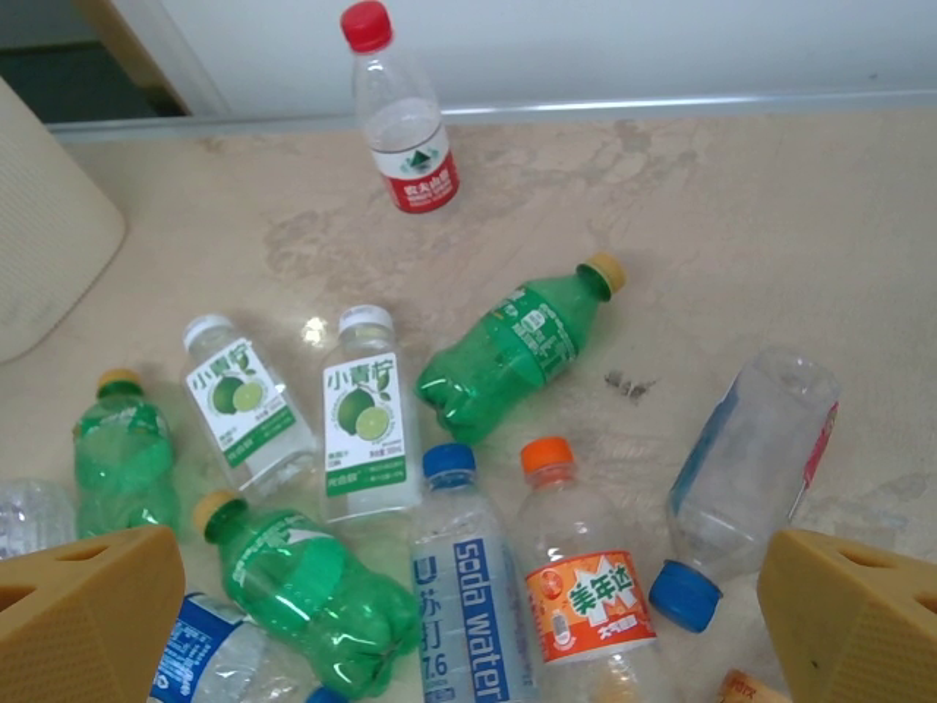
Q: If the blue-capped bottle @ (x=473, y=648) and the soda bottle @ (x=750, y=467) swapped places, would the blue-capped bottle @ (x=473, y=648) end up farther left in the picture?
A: No.
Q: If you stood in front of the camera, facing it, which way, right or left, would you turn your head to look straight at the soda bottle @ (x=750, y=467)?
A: Left.
